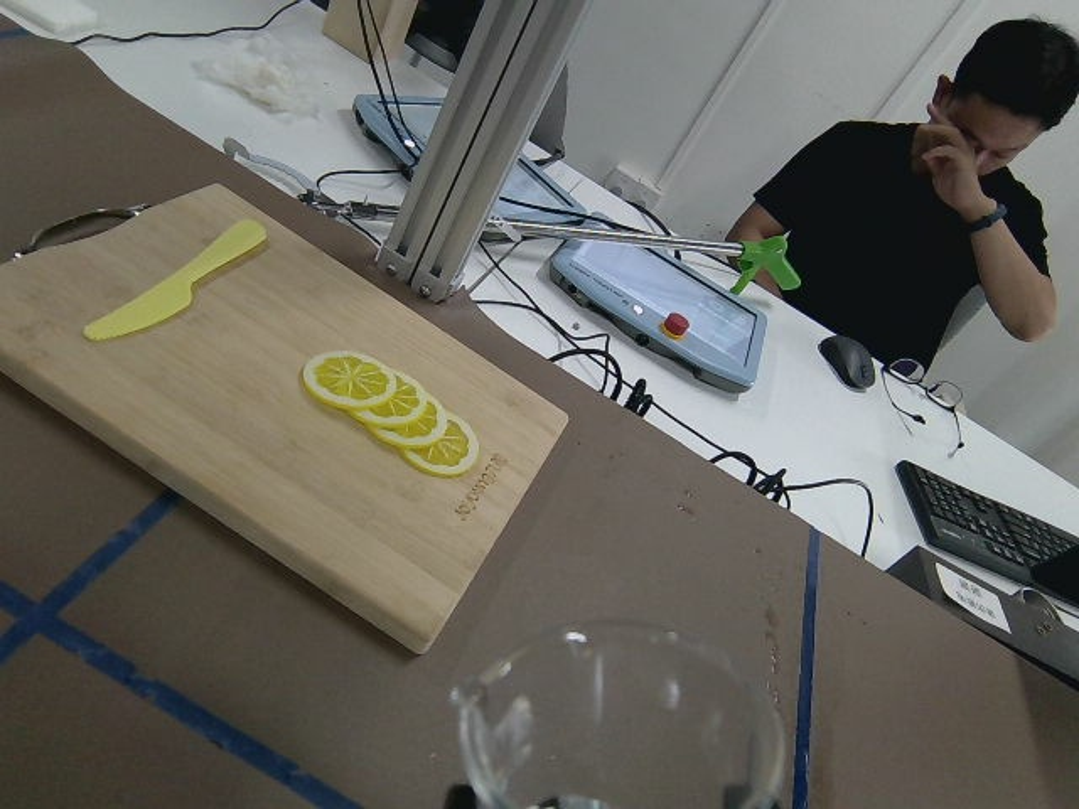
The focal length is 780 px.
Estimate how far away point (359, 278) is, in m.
0.60
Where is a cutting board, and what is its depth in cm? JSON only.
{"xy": [199, 396], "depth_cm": 45.0}
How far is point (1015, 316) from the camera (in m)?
1.32
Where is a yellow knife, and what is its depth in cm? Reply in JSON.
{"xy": [171, 295], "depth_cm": 49.1}
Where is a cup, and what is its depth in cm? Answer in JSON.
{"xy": [609, 715], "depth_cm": 25.0}
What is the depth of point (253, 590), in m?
0.40
